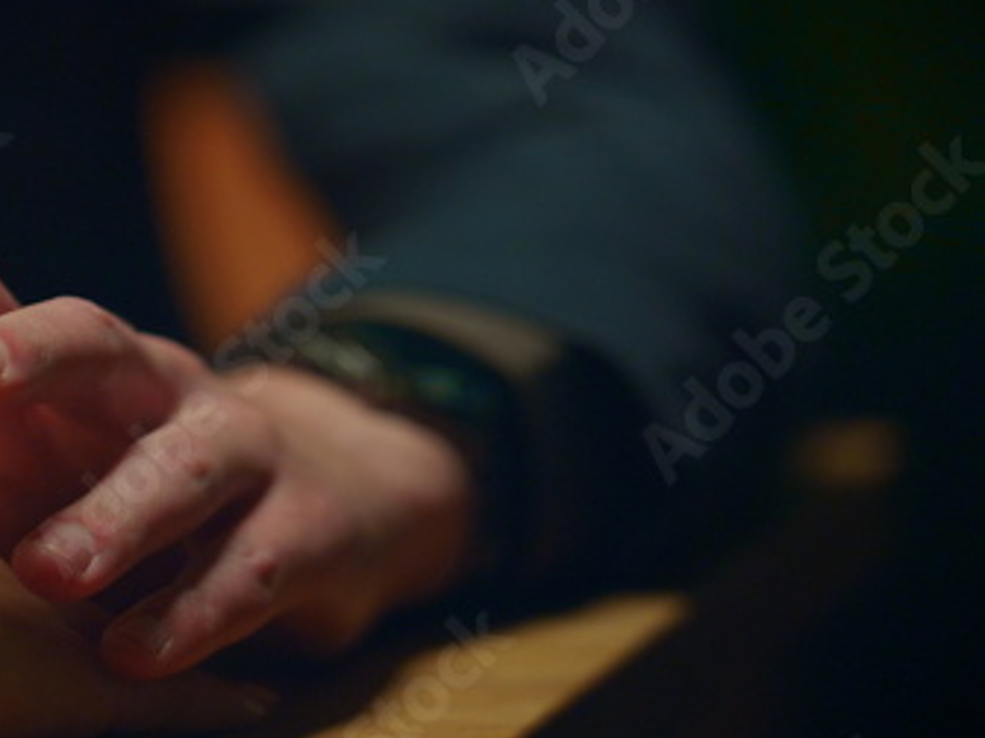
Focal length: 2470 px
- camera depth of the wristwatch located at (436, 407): 48.4 cm.
